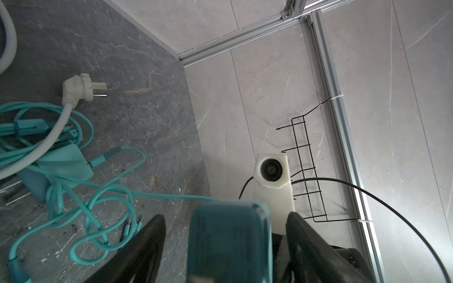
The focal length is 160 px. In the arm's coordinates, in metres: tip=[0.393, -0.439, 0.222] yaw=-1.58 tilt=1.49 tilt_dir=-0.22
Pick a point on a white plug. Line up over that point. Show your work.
White plug: at (78, 89)
Where the gripper would land: (10, 266)
Gap right in the image ≈ -0.080 m, after correcting for the viewing angle (in raw pixels, the point is right of the landing spot)
Gap up in the image ≈ 0.138 m
Image right, in the arm's axes = (cos(yaw), sin(yaw)) = (cos(-1.58), sin(-1.58)) = (-0.009, -1.000)
Image up, in the arm's axes = (-sin(yaw), cos(yaw)) = (1.000, -0.009)
Move = gap right · image right + gap up · image up = -0.080 · (-0.009, -1.000) + 0.138 · (1.000, -0.009) = (0.139, 0.079) m
Target = tip + move = (0.393, -0.439) + (0.139, 0.079) = (0.532, -0.360) m
Distance to move = √(0.139² + 0.079²) = 0.160 m
Lined up before the move (within 0.02 m)? 0.160 ≥ 0.02, so no
